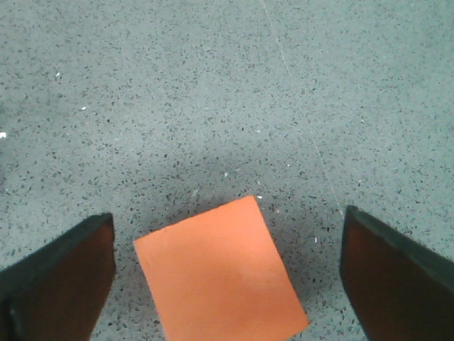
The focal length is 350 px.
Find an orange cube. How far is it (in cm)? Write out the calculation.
Position in the image: (220, 278)
Opposite edges: (157, 309), (282, 261)
Size in pixels = sqrt((282 - 157)^2 + (309 - 261)^2) = 134 px
Physical size: about 5.8 cm
Distance from the camera = focal length * physical size / size in pixels = 350 * 5.8 / 134 = 15.1 cm
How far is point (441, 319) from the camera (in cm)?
6.7
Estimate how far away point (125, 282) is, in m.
0.200
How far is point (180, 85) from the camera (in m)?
0.259
